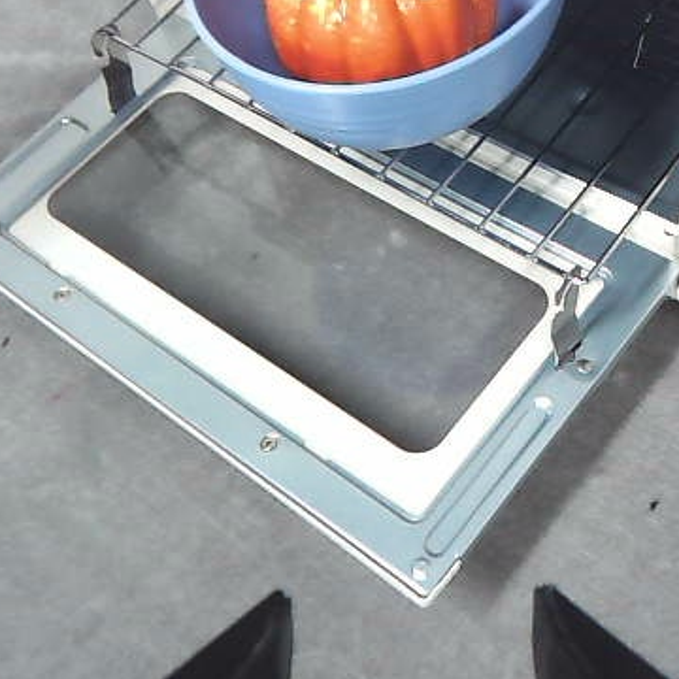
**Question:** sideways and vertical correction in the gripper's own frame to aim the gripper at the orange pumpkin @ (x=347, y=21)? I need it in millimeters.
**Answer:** Move the gripper 20 mm left and 91 mm up.

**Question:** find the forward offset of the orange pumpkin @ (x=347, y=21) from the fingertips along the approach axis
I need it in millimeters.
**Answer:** Something like 203 mm.

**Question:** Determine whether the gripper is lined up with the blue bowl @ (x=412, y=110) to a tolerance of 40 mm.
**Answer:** no

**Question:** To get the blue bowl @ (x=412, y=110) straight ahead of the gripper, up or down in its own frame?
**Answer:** In the tool frame, the vertical direction toward the blue bowl @ (x=412, y=110) is up.

